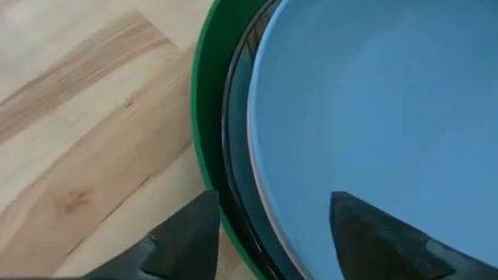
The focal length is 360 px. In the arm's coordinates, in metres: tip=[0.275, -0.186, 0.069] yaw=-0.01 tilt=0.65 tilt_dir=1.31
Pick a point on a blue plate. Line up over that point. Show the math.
Blue plate: pixel (419, 97)
Going straight down, the gripper lands at: (252, 214)
Error right in the image ≈ 0.086 m
Error up in the image ≈ 0.059 m
Image right, in the arm's axes = (cos(yaw), sin(yaw)) = (cos(-0.01), sin(-0.01)) = (1.000, -0.010)
Image up, in the arm's axes = (-sin(yaw), cos(yaw)) = (0.010, 1.000)
Move = error right × image right + error up × image up = 0.086 × (1.000, -0.010) + 0.059 × (0.010, 1.000) = (0.087, 0.058) m
Target = tip + move = (0.275, -0.186) + (0.087, 0.058) = (0.362, -0.128) m
Distance to move = √(0.087² + 0.058²) = 0.105 m
Lined up before the move (within 0.02 m)? 0.105 ≥ 0.02, so no
